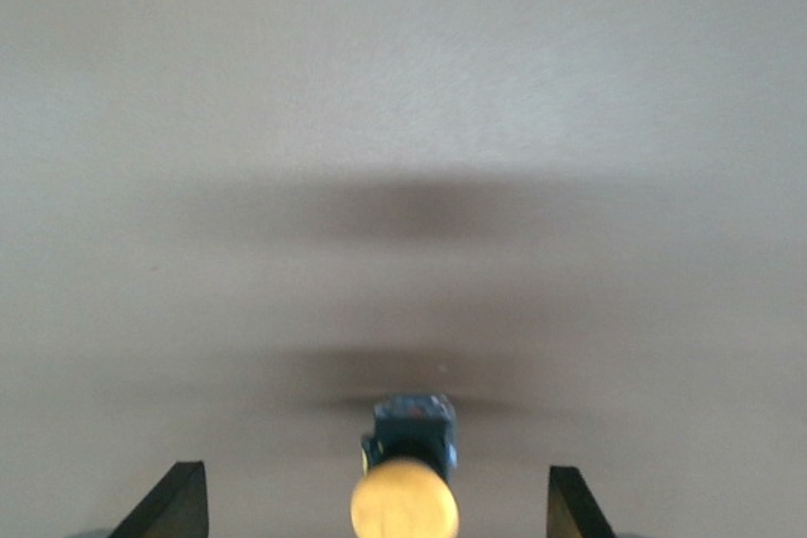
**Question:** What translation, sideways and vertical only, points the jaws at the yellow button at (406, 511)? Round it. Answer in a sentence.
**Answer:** The lateral and vertical move bringing the gripper in line with the yellow button at (406, 511) is 1 cm to the right and 3 cm down.

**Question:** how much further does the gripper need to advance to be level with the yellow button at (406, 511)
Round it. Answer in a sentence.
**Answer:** Depth-wise, along the approach, the yellow button at (406, 511) lies in front of the fingers by 4 cm.

